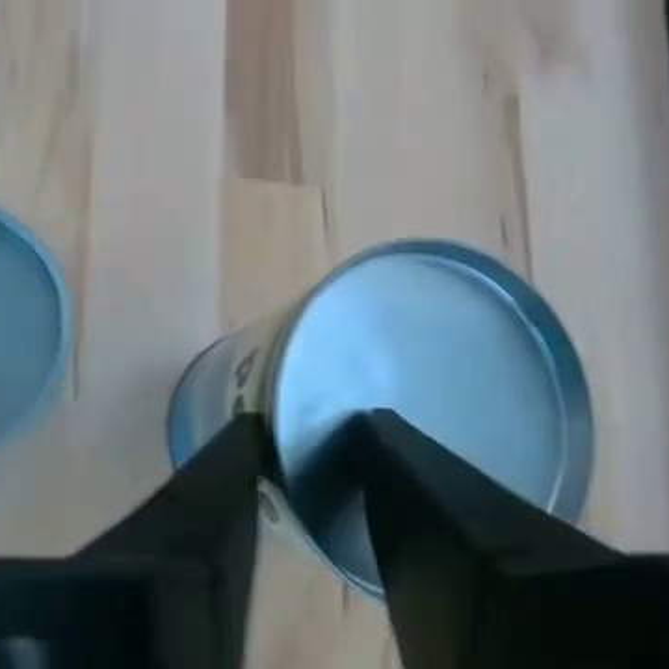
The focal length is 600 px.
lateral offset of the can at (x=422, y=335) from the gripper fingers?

I'd say 1.9 cm right.

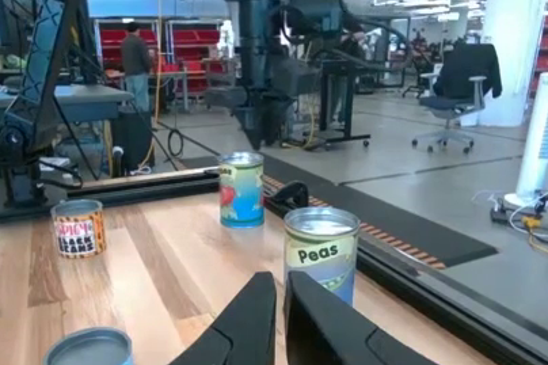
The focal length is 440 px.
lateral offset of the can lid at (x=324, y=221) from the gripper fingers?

I'd say 6.3 cm right.

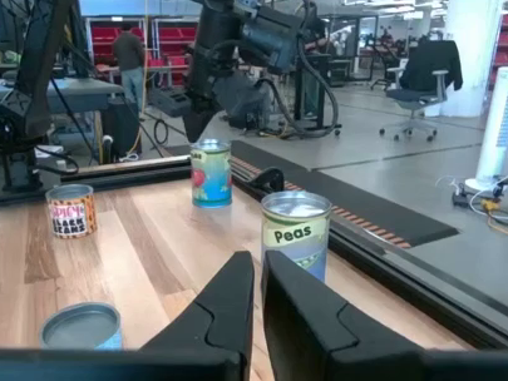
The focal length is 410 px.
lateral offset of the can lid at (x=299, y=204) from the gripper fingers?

I'd say 6.3 cm right.

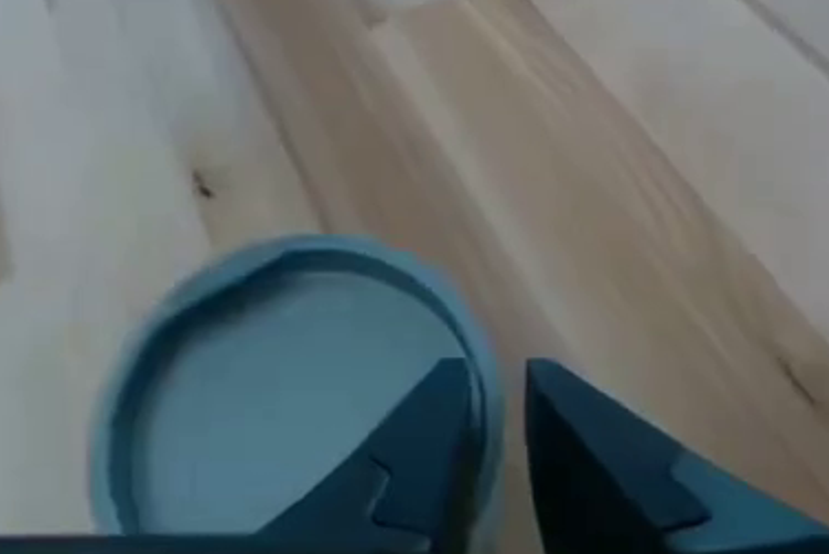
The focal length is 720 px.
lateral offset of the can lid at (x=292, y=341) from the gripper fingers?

I'd say 3.3 cm left.

